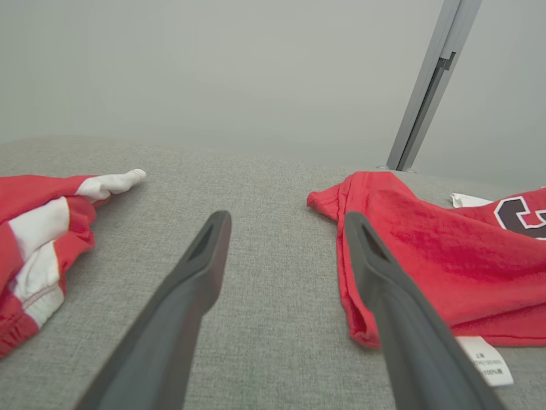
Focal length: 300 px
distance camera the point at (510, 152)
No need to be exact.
25 in
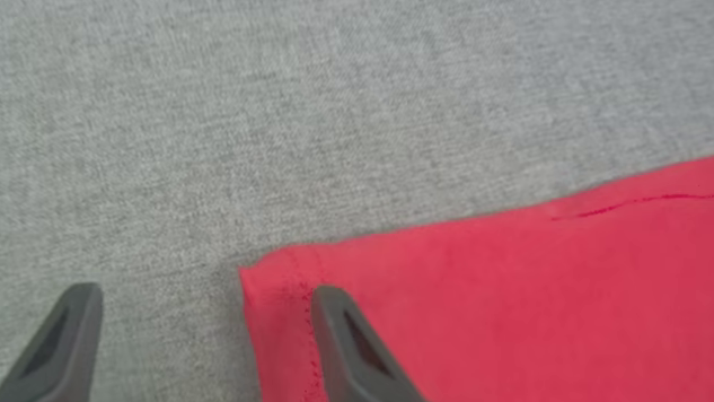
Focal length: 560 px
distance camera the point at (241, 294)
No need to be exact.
5 in
